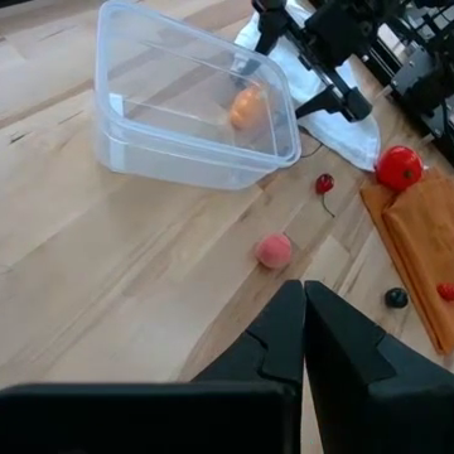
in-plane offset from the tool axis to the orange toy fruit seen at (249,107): 1.4 inches left, 1.2 inches up
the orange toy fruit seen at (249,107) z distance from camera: 16.4 inches
